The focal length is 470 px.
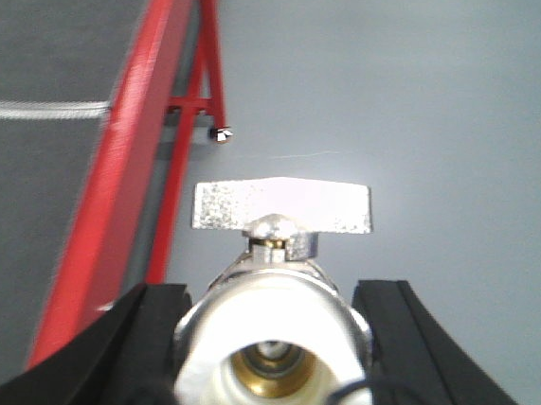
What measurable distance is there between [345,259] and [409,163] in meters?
0.399

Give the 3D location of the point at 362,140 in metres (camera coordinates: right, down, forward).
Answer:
(0.290, -0.196, 1.473)

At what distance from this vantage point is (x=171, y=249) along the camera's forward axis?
1.243 m

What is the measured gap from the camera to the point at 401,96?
158.9 cm

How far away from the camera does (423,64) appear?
5.524 ft

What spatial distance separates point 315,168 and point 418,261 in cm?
39.2

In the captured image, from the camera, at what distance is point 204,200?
20.9 centimetres

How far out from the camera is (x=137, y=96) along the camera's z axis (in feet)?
1.794

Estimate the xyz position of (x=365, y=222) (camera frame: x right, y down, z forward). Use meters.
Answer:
(0.040, 0.009, 0.200)

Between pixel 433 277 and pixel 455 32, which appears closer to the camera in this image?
pixel 433 277

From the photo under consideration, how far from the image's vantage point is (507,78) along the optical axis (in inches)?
65.29

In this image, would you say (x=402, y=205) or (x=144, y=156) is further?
(x=402, y=205)

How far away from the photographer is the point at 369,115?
5.032 feet

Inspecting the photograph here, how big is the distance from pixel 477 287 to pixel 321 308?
4.058 feet

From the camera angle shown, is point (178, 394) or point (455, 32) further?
point (455, 32)

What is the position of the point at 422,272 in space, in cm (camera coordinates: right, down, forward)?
(39.1, 18.1, 123.0)

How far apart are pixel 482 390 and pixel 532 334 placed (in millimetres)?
1249

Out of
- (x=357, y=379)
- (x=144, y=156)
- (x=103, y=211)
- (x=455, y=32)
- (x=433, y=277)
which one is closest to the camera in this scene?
(x=357, y=379)

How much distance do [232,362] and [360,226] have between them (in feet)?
0.336

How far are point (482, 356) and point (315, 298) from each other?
46.30 inches

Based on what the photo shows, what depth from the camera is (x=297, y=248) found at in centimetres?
15.3

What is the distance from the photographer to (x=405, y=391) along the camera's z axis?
0.089m

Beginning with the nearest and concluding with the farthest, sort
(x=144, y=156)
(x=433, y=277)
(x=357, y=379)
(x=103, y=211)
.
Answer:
1. (x=357, y=379)
2. (x=103, y=211)
3. (x=144, y=156)
4. (x=433, y=277)
